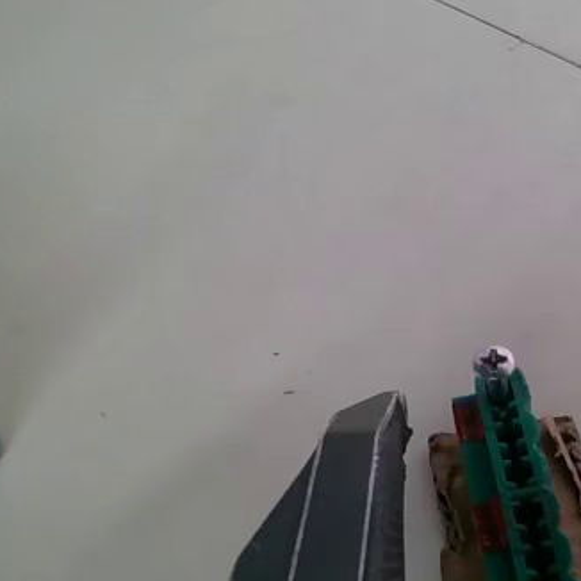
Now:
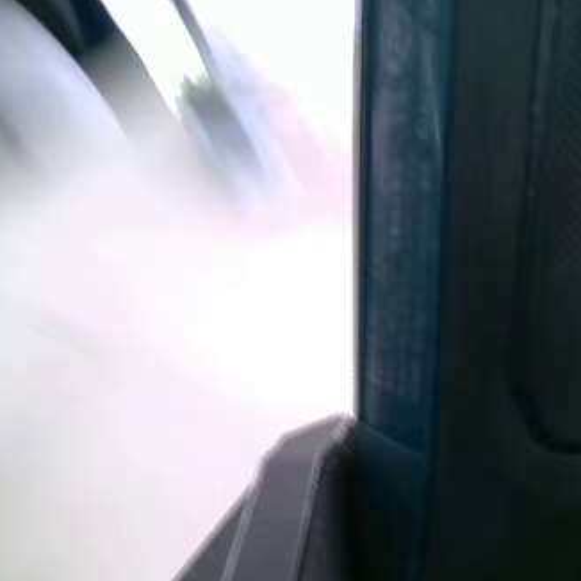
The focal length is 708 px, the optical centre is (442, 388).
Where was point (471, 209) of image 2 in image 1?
moved
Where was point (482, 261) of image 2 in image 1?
moved
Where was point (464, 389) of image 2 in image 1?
moved
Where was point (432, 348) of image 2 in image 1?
moved
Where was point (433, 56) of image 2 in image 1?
moved
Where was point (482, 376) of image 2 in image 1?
moved
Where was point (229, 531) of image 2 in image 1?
on the gripper
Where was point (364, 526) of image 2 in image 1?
on the gripper
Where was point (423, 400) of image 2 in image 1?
moved
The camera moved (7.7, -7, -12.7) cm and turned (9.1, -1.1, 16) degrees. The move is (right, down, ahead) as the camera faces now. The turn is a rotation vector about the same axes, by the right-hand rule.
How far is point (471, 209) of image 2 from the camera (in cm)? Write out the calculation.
In image 1: it moved, so can't triangulate
Estimated depth ≈ 6.2 cm
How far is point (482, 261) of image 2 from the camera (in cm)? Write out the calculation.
In image 1: it moved, so can't triangulate
Estimated depth ≈ 6.3 cm
